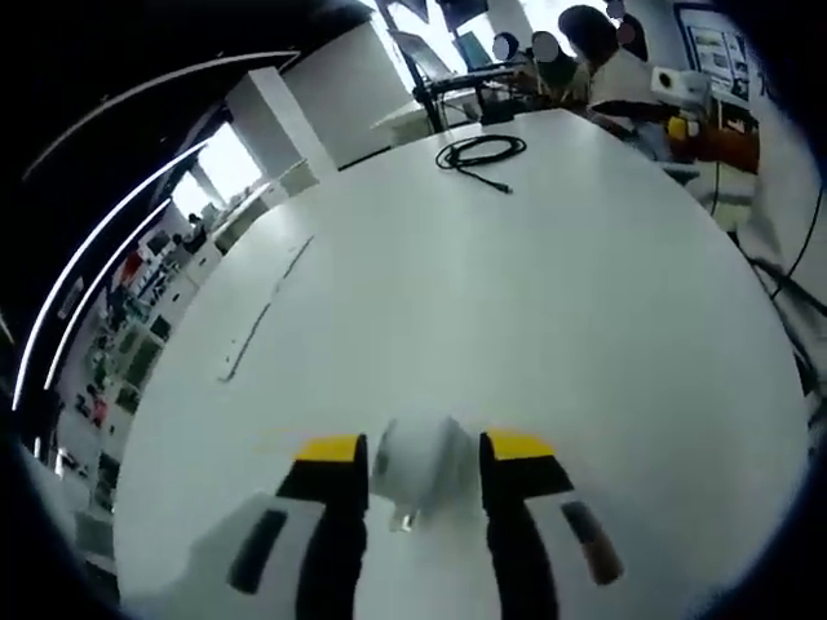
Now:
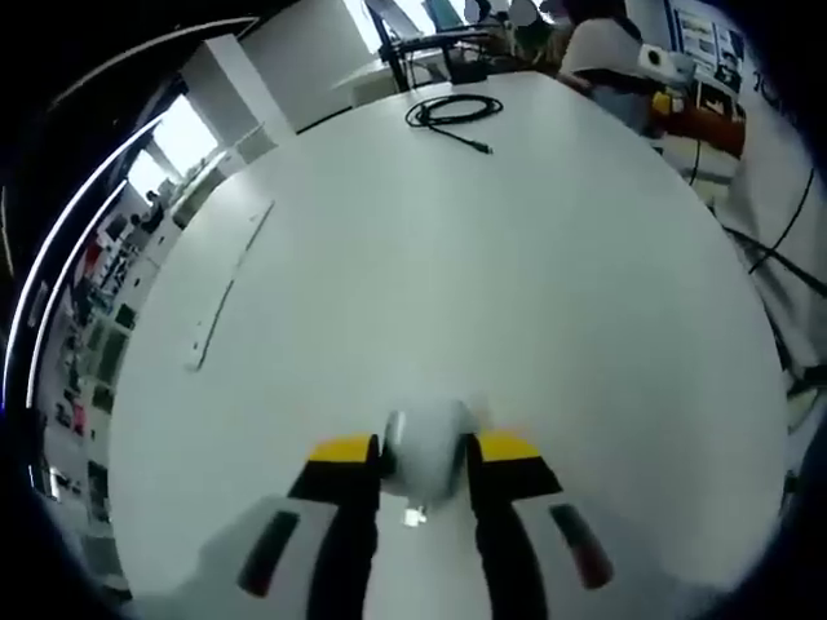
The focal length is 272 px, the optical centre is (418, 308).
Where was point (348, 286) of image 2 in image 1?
[373, 315]
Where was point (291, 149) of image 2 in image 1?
[331, 187]
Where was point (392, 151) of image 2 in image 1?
[423, 192]
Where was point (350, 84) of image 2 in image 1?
[388, 124]
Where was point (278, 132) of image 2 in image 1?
[320, 168]
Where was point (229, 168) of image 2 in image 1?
[272, 199]
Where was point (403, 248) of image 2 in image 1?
[426, 283]
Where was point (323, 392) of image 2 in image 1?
[340, 408]
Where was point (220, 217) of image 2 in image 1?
[261, 246]
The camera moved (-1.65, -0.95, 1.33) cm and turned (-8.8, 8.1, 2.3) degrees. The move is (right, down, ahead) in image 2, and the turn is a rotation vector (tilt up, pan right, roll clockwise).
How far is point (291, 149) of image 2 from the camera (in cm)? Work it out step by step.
Same point in image 1: (331, 187)
Lens distortion: too large to triangulate
Depth ~ 57.7 cm
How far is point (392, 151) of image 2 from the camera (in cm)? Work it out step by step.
Same point in image 1: (423, 192)
Lens distortion: too large to triangulate
Depth ~ 34.2 cm
